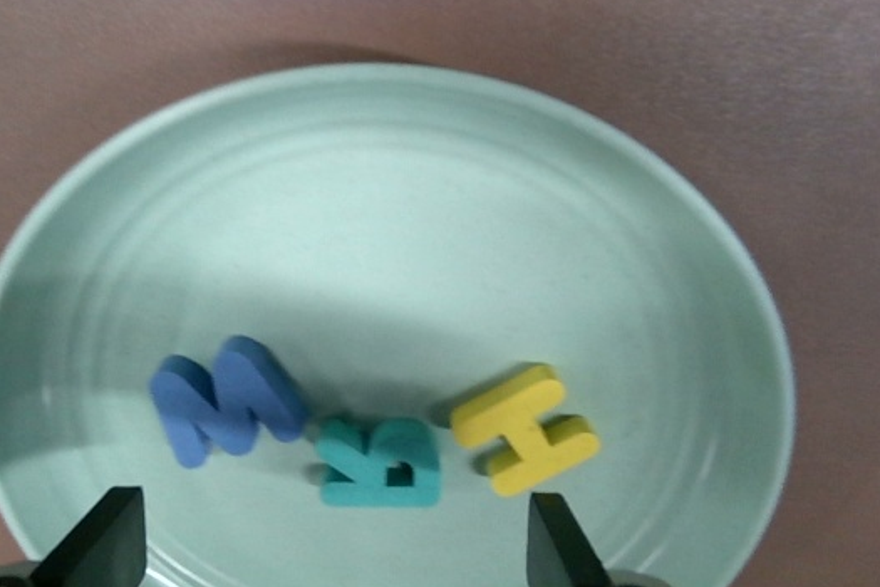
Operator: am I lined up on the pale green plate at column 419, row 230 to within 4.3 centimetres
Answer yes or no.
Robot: no
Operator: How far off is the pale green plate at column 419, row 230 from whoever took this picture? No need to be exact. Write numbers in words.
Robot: sixteen centimetres
